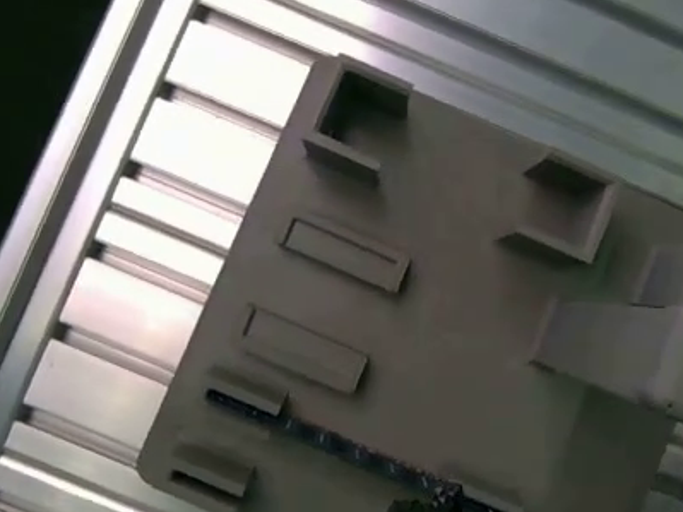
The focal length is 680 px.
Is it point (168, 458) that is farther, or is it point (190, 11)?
point (190, 11)

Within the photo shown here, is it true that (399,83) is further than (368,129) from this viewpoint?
No

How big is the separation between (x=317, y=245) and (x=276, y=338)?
0.04m

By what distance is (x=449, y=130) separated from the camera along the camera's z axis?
303mm

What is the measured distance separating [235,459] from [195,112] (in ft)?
0.51

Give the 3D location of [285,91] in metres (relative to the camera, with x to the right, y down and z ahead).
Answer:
(-0.025, -0.075, 0.310)

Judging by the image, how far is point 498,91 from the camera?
0.31 meters

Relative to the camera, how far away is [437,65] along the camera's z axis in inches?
12.20

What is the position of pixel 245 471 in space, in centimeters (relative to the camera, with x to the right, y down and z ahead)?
(-4.1, 9.2, 29.3)

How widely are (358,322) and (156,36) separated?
0.16 m

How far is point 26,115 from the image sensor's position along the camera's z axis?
42.01 inches

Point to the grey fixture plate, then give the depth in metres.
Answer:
[433,293], 0.300 metres

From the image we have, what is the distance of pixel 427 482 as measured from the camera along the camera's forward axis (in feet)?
0.94

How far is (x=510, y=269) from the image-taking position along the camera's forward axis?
300 mm

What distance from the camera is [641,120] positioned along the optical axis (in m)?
0.31

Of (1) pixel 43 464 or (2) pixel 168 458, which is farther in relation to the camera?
(1) pixel 43 464

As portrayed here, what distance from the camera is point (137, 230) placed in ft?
1.02

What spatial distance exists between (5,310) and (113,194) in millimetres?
70
